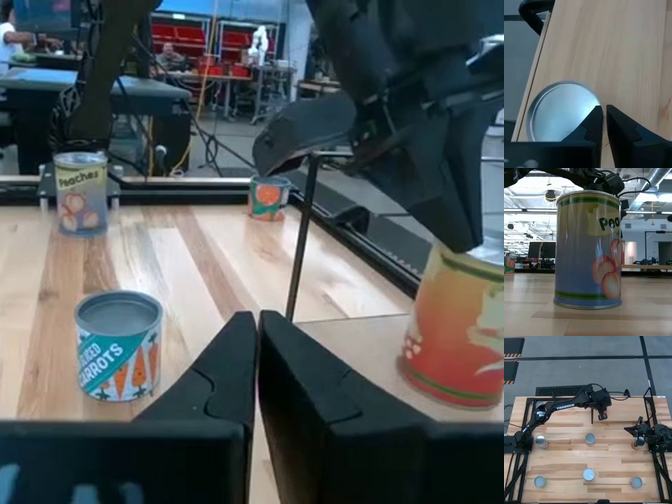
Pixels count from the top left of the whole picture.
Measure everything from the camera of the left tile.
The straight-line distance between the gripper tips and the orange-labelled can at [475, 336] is 220 mm.
